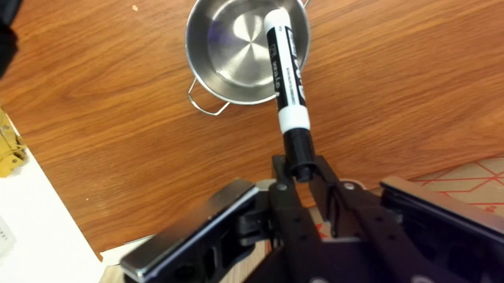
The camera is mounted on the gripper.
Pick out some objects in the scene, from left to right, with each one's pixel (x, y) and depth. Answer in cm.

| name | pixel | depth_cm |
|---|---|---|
| white paper | [49, 246] | 130.5 |
| stainless steel pot | [227, 52] | 28.9 |
| cardboard with red lines | [480, 184] | 28.8 |

